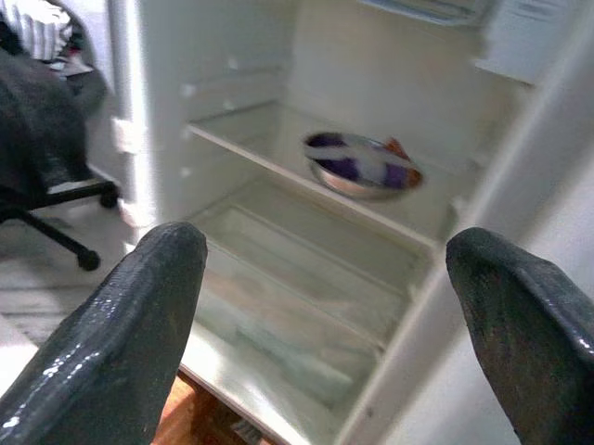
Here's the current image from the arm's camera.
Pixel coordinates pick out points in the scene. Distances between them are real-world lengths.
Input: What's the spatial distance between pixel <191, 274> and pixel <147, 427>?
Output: 1.3in
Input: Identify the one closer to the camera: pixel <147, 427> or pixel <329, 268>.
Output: That would be pixel <147, 427>.
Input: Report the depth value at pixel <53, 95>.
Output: Maybe 33.9in.
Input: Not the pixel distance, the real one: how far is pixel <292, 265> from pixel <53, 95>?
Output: 27.7in
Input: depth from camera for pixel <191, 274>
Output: Somewhere near 3.5in.
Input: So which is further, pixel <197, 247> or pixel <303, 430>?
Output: My answer is pixel <303, 430>.
